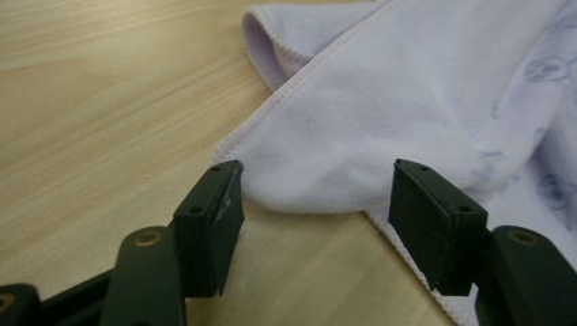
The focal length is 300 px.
(1) Distance between the surface at (215, 64) and the surface at (486, 59) please
(a) 0.157 m
(b) 0.273 m
Solution: a
(2) Can you tell how far the surface at (17, 83) is from the camera?
(a) 0.073 m
(b) 0.121 m
Solution: b
(3) What's the range from the camera to the surface at (301, 99)?
(a) 0.103 m
(b) 0.161 m
Solution: a
(4) the camera and the surface at (291, 117) less than 0.06 m apart?
(a) Yes
(b) No
Solution: b
(5) What's the camera depth reading for the surface at (486, 59)?
(a) 0.501 m
(b) 0.295 m
(c) 0.102 m
(d) 0.173 m
Solution: d
